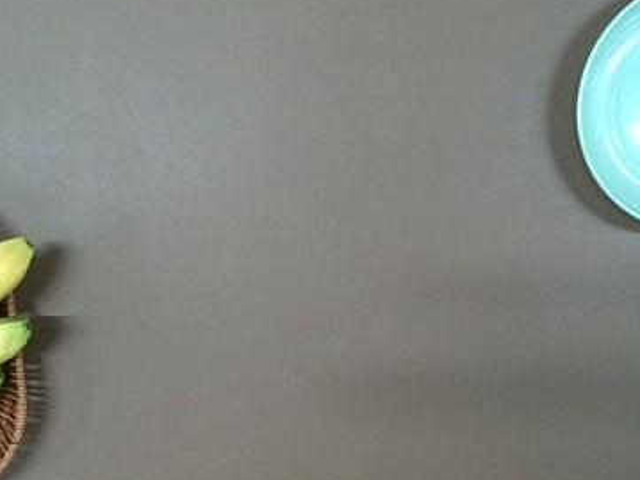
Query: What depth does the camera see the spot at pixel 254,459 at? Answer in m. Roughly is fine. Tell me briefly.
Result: Close to 0.60m.
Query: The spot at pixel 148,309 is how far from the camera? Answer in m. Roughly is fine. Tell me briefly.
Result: Approximately 0.59m.
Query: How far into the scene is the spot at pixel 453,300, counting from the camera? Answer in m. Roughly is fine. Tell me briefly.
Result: Estimated at 0.59m.
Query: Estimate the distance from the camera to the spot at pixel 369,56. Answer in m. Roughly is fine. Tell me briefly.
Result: 0.58m.
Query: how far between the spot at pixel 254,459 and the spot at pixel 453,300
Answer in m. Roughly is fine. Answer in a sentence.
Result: The distance is about 0.22m.
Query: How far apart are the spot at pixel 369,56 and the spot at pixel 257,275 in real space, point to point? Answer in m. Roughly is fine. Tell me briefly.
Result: Looks like 0.20m.
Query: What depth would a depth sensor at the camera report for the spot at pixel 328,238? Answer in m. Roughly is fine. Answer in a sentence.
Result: The camera is 0.59m from the spot at pixel 328,238.
